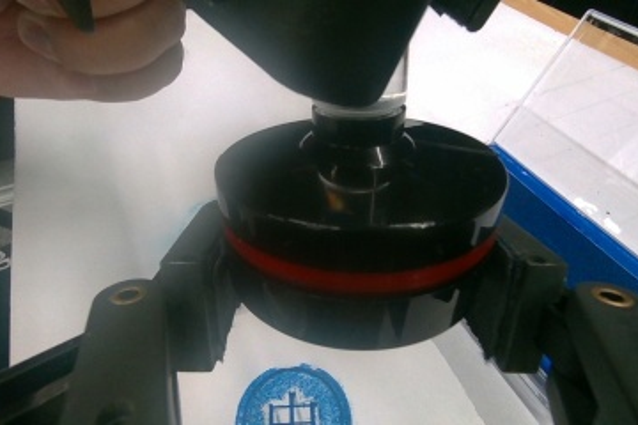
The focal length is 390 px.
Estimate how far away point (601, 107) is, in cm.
30.4
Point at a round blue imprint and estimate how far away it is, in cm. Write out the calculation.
Pixel: (296, 394)
Endpoints: (245, 394), (344, 394)
Size in pixels = 344 - 245 = 99 px
Real size ≈ 4.0 cm
Distance = focal length × real size / size in pixels = 390 × 4.0 / 99 = 15.8 cm
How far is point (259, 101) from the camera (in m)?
0.294
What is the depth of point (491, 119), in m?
0.288
